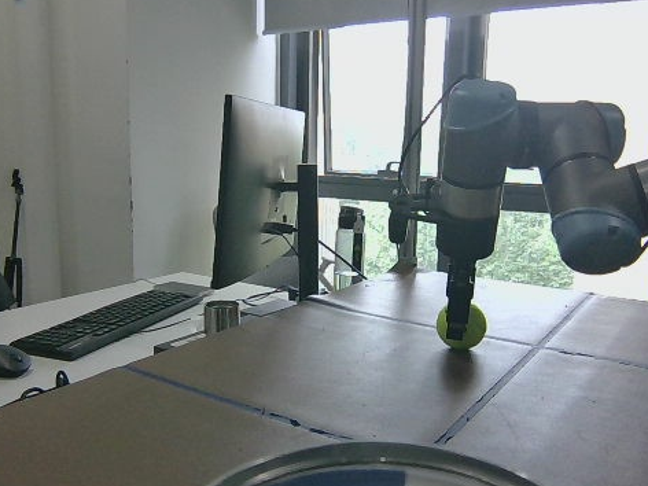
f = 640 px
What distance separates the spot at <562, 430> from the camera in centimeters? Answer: 63.8
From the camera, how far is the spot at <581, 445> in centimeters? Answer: 60.5
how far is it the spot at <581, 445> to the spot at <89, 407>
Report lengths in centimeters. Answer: 49.4
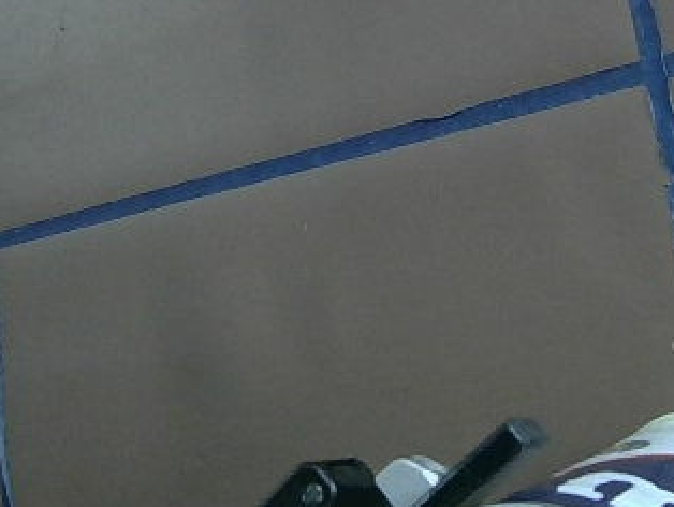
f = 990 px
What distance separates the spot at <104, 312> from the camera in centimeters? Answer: 55.3
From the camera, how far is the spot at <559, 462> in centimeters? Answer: 41.4
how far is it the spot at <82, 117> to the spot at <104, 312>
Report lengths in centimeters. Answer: 11.0
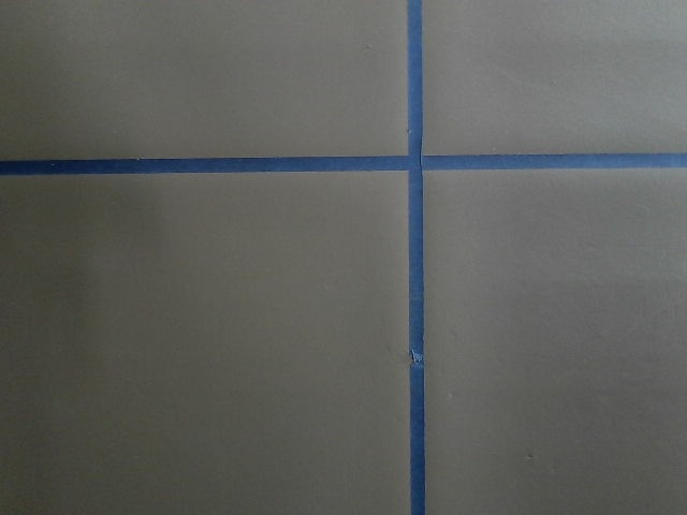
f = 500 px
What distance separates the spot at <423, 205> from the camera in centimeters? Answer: 34.2
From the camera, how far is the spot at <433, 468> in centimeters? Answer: 34.7
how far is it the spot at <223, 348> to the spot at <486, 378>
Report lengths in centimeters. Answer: 18.3
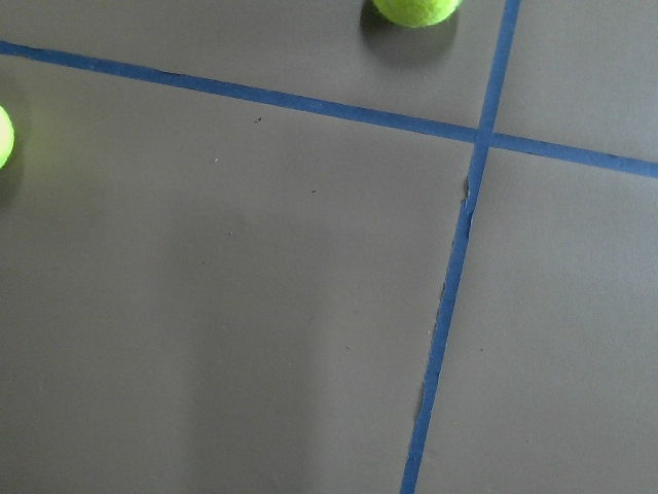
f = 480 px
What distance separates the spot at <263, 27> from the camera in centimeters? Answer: 34.1
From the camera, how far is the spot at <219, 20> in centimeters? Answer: 34.3
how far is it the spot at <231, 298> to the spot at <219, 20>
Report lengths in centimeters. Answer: 20.2
